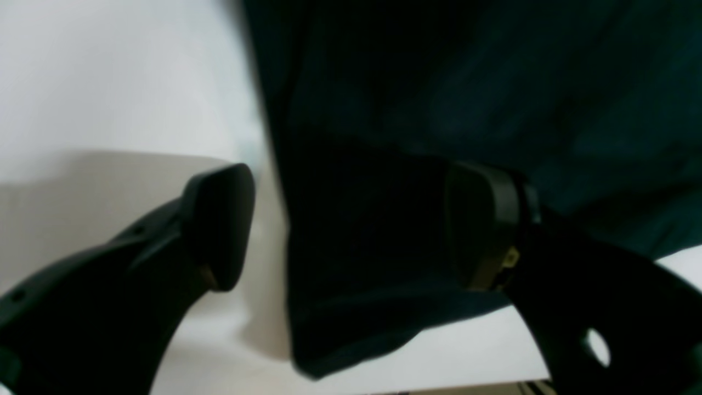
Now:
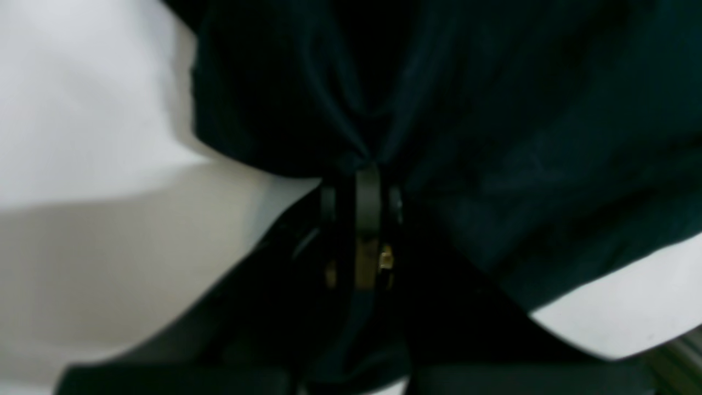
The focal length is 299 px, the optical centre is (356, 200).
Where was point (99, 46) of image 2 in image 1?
out of view
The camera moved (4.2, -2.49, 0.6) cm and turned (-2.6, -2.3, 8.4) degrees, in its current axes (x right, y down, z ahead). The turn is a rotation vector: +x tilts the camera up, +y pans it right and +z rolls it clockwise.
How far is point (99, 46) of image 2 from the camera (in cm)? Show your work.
Match in image 1: out of view, so can't triangulate
Estimated depth ~ 9.3 cm
